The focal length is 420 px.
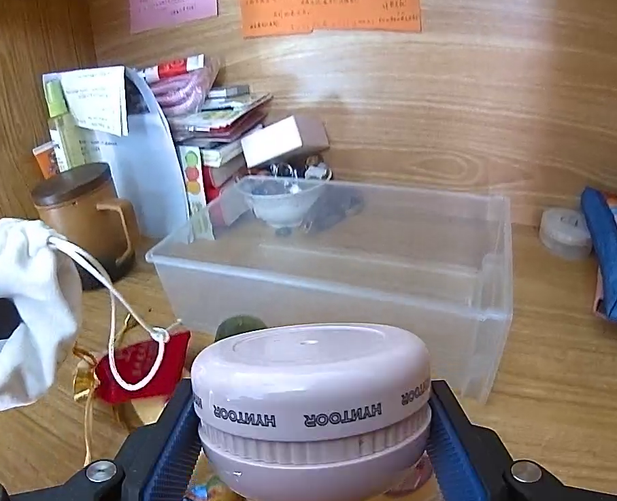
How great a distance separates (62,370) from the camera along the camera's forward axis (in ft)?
0.988

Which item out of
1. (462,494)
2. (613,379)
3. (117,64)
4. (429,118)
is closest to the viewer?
(462,494)

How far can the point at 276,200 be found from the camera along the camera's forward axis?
0.424m

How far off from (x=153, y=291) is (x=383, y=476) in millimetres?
355

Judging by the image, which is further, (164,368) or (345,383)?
(164,368)

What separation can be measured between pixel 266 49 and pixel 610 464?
515 millimetres

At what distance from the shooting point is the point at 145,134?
421mm

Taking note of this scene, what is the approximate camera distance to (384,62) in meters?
0.416

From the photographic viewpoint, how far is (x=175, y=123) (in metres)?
0.417

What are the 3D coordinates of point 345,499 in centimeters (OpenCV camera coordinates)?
(0.8, 5.2, 7.7)

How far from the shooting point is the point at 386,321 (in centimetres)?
24.5

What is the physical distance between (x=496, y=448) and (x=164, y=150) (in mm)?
425

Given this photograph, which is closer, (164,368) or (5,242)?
(5,242)

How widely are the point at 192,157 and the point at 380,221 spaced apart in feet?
0.682

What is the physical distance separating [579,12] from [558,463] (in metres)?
0.398

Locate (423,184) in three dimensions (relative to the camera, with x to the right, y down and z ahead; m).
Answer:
(0.132, -0.077, 0.467)

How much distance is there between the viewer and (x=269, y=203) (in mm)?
430

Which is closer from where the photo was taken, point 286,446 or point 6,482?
point 286,446

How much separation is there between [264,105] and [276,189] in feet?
0.432

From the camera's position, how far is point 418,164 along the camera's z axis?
0.458 metres

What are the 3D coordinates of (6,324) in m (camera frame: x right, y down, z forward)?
(-0.127, 0.028, 0.141)

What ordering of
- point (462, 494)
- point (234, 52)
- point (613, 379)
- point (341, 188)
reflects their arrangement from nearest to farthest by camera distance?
point (462, 494)
point (613, 379)
point (341, 188)
point (234, 52)

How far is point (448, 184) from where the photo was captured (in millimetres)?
455
